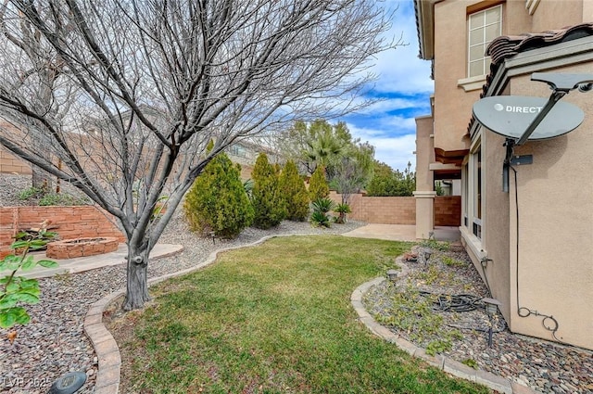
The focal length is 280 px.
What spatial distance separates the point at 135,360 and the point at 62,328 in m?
1.55

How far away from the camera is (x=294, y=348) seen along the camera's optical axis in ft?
11.0

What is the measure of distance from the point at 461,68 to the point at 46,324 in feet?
32.4

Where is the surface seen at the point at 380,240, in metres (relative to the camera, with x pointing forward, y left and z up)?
(11.58, -3.51, -1.82)

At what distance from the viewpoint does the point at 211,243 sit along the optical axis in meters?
10.0

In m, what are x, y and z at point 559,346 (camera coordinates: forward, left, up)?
(3.37, -3.20, -1.82)

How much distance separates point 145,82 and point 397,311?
515 centimetres

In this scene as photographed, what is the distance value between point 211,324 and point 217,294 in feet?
3.80

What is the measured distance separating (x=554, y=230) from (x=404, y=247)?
6856 mm

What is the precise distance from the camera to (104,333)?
142 inches

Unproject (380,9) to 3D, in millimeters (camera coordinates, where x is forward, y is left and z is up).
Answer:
(3641, -1104, 2464)

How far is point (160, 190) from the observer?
396 centimetres

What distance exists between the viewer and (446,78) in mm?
7301

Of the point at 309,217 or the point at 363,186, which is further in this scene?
the point at 363,186

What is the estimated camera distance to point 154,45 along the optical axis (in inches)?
123

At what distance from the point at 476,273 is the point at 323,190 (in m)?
12.7

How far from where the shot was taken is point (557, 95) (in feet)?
8.98

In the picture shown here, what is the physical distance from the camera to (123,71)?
3070 millimetres

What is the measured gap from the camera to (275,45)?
10.6ft

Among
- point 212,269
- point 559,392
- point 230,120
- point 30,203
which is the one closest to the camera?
point 559,392

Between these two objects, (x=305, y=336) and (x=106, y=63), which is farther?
(x=305, y=336)

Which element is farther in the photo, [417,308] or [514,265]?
[417,308]

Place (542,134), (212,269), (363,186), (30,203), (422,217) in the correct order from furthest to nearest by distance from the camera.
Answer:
(363,186)
(422,217)
(30,203)
(212,269)
(542,134)
